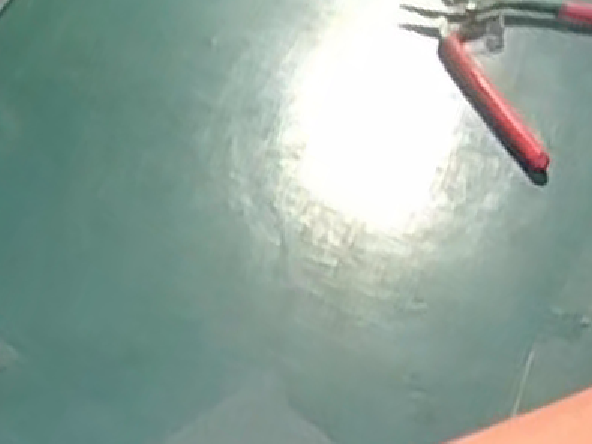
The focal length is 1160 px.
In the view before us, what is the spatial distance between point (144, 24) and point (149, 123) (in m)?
0.08

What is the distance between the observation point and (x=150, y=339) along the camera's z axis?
1.413ft

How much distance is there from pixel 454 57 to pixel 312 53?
0.229 feet

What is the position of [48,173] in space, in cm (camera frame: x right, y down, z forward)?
(-10.9, -2.1, 50.2)

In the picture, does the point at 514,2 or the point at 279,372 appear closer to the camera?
the point at 279,372

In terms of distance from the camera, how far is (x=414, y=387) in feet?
1.37

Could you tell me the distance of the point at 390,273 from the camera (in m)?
0.46

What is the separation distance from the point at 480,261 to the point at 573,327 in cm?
4.5

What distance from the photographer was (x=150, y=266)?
0.46m

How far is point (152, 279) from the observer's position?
45.6cm

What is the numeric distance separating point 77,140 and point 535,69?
0.738 feet

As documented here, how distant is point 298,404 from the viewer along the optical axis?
0.41 meters

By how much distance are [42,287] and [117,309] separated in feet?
0.11

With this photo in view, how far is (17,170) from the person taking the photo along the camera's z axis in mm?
499

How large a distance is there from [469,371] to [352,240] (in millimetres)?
74

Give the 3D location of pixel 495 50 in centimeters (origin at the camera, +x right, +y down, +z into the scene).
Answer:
(9.8, -8.5, 58.2)

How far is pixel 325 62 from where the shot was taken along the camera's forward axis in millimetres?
570

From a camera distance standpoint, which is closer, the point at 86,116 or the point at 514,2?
the point at 86,116

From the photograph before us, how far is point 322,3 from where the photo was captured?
61.0cm

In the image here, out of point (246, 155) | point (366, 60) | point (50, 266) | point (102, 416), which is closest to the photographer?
point (102, 416)

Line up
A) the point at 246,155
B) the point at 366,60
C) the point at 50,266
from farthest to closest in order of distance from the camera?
1. the point at 366,60
2. the point at 246,155
3. the point at 50,266

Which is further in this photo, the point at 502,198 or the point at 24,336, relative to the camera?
the point at 502,198

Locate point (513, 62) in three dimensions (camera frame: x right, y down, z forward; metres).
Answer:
(0.106, -0.078, 0.574)
